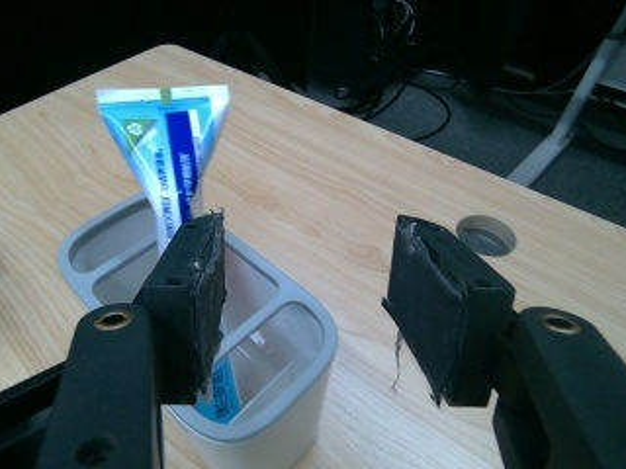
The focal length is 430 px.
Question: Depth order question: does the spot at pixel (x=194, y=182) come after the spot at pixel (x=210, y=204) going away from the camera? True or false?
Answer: false

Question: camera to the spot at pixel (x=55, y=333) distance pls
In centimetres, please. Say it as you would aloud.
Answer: thirty centimetres

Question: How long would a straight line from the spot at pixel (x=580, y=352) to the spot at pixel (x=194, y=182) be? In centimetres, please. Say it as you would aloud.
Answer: sixteen centimetres

